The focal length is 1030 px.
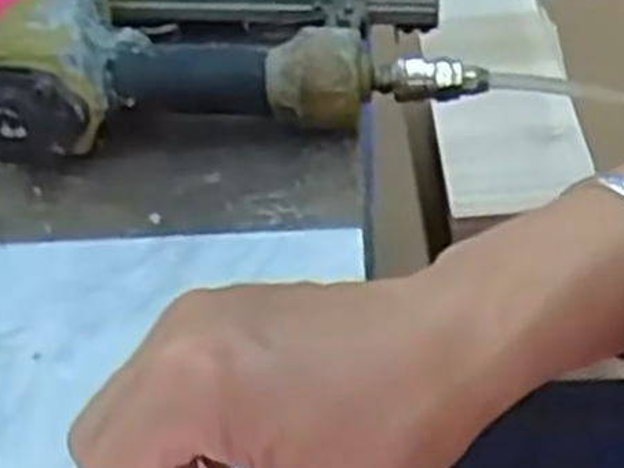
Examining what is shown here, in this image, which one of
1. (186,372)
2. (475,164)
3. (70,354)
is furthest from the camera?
(475,164)

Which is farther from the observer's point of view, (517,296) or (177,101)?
(177,101)

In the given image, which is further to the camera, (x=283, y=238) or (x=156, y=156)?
(x=156, y=156)

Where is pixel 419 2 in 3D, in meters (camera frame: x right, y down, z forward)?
(0.060, -0.130, 0.571)

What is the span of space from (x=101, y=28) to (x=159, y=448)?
307 mm

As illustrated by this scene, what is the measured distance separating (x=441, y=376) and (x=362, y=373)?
0.021 metres

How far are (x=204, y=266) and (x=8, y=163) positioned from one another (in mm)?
129

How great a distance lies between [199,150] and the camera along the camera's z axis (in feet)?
1.742

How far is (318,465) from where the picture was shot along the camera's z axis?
0.890 ft

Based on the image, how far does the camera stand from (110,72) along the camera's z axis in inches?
20.19

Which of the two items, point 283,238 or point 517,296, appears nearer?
point 517,296

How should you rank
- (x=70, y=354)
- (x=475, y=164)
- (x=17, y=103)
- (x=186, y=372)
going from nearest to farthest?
(x=186, y=372) < (x=70, y=354) < (x=17, y=103) < (x=475, y=164)

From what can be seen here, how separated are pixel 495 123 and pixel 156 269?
0.333 m

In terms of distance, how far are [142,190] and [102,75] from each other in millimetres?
60

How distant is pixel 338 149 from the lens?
52.5cm

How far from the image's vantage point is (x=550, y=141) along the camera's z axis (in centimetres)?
70.9

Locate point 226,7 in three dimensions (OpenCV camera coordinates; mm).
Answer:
(-49, -130, 586)

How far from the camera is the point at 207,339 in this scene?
0.273 metres

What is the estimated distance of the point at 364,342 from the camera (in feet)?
0.909

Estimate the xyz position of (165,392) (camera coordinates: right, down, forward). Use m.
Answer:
(-0.037, 0.040, 0.268)

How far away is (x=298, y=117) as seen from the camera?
20.29 inches

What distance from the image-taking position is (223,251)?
47.0 cm

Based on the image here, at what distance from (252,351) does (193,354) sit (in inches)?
0.61
